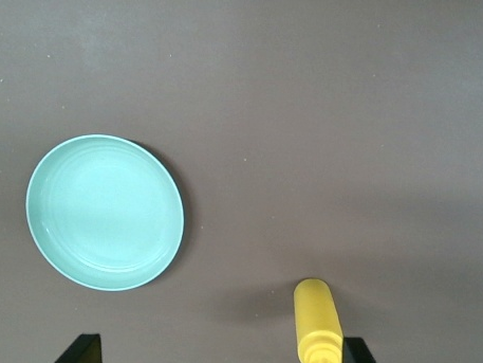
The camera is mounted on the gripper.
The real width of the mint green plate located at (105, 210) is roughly 19.7cm.
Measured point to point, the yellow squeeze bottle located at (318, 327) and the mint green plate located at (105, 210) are 30.5cm apart.
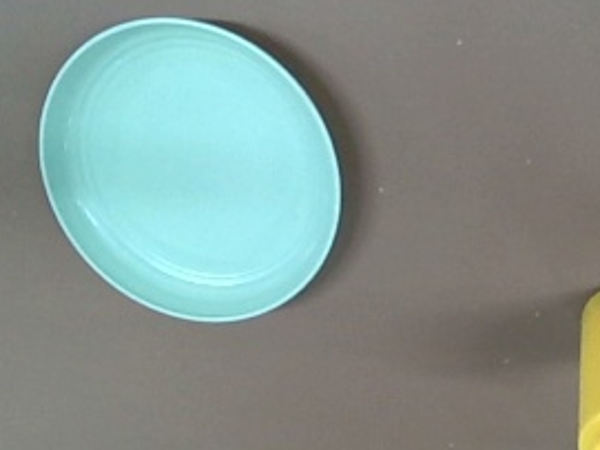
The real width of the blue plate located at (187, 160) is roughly 19.9cm.
